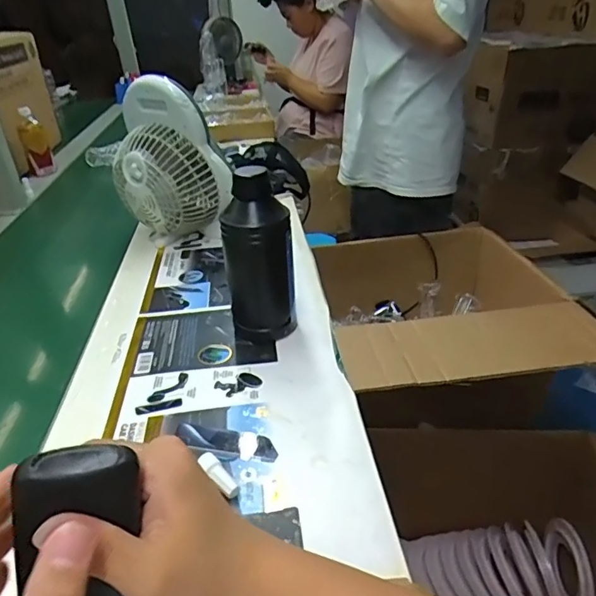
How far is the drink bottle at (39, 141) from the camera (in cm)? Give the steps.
Endpoints: (23, 106), (46, 175)
Physical size ≈ 20.5 cm
Apparent size = sqrt((46 - 23)^2 + (175 - 106)^2) = 73 px
Focal length ≈ 500 px
Distance = focal length * physical size / apparent size = 500 * 20.5 / 73 = 140.4 cm
